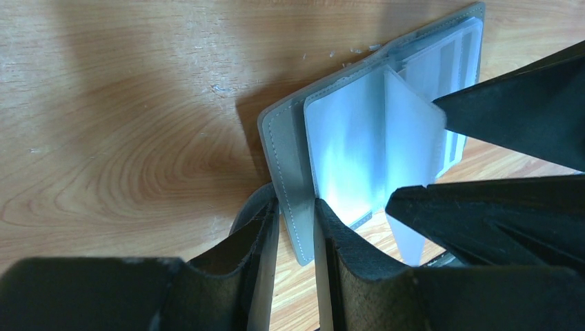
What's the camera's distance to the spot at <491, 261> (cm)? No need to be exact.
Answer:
It's about 10 cm away.
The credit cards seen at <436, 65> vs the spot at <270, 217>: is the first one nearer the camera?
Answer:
no
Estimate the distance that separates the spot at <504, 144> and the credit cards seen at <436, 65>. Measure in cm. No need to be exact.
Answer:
About 5 cm apart.
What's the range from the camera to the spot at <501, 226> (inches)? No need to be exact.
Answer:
It's about 4 in away.
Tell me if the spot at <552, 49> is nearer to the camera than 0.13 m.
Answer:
no
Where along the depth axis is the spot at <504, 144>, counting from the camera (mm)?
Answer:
148 mm from the camera.
